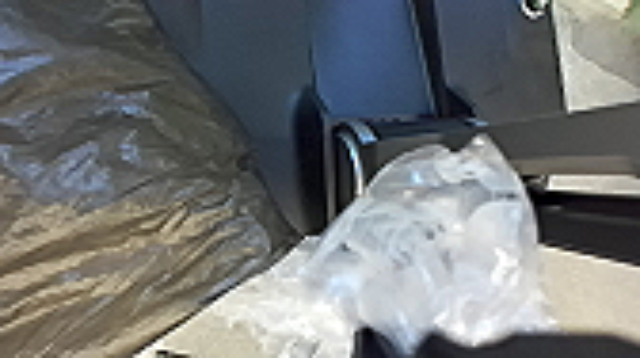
Q: If you measured from the camera, how much farther would the spot at pixel [619, 32] be than the spot at pixel [363, 28]?
A. 0.45m
B. 0.65m
A: B.
Q: Can you tell how far the spot at pixel [283, 173] is from the camera?
A. 0.84m
B. 0.39m
A: B.
Q: What's the distance to the spot at pixel [466, 62] from the camera position?
A. 0.88m
B. 2.62m
C. 1.52m
D. 0.51m
A: D.
Q: Which of the spot at pixel [619, 234] and the spot at pixel [447, 55] is the camera farther from?
A. the spot at pixel [447, 55]
B. the spot at pixel [619, 234]
A: A.
Q: How far into the scene is the spot at pixel [485, 43], counting from the camera?
A. 1.85m
B. 0.98m
C. 3.47m
D. 0.52m
A: D.
